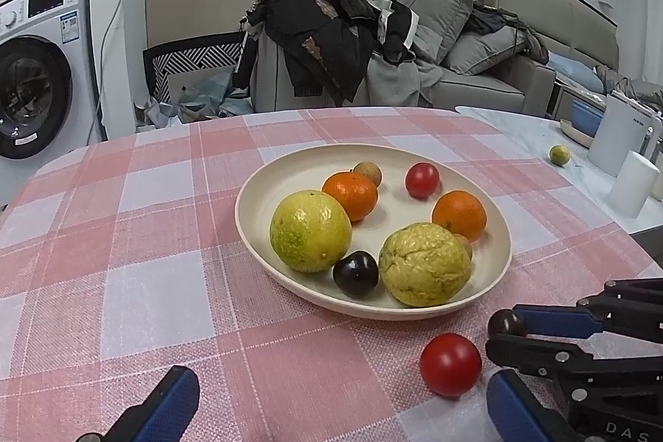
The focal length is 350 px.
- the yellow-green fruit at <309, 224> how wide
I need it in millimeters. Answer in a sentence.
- To fit around the yellow-green fruit at <309, 224>, the fingers should spread 47 millimeters.
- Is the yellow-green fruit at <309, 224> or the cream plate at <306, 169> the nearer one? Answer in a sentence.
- Looking at the yellow-green fruit at <309, 224> and the cream plate at <306, 169>, the camera sits closer to the yellow-green fruit.
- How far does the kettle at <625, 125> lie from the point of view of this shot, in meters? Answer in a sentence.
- The z-distance from the camera to the kettle at <625, 125> is 0.618 meters.
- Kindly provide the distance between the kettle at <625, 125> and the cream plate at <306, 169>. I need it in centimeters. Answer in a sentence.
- A straight line from the kettle at <625, 125> to the cream plate at <306, 169> would be 88.3 centimeters long.
